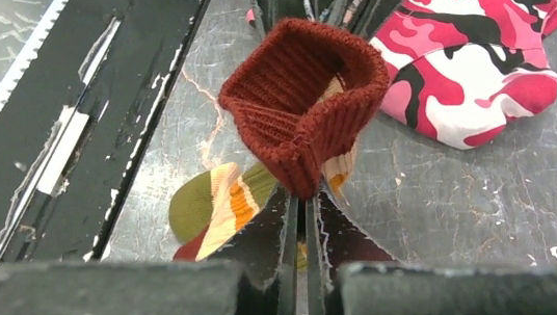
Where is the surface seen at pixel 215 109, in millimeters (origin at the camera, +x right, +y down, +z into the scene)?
(-53, -42, 392)

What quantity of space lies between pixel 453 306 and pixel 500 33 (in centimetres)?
45.2

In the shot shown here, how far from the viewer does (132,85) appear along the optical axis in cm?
39.4

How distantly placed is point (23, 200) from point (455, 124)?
0.343 m

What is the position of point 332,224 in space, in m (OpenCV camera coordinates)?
(0.012, 0.014, 0.099)

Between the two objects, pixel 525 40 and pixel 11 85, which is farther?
pixel 525 40

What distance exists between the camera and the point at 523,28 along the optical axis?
1.397 feet

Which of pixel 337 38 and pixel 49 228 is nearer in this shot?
pixel 337 38

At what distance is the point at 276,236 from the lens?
9.2 cm

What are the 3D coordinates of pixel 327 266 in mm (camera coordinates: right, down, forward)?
(8, 18, 76)

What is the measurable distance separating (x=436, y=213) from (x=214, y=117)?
0.205 m

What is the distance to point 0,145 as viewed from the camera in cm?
36.2

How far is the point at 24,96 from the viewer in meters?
0.379

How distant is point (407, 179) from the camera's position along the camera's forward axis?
1.250 ft

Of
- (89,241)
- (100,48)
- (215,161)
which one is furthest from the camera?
(100,48)

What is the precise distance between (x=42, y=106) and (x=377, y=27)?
1.032 ft

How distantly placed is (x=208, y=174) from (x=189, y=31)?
0.477 feet

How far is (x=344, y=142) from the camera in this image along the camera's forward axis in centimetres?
12.7

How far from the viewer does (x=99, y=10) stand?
417 mm

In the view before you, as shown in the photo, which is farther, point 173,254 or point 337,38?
point 173,254

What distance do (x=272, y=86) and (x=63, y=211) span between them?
0.902 ft

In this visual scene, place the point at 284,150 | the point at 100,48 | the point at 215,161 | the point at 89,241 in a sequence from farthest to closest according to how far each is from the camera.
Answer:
the point at 100,48, the point at 215,161, the point at 89,241, the point at 284,150

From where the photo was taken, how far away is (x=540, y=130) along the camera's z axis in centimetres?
40.9
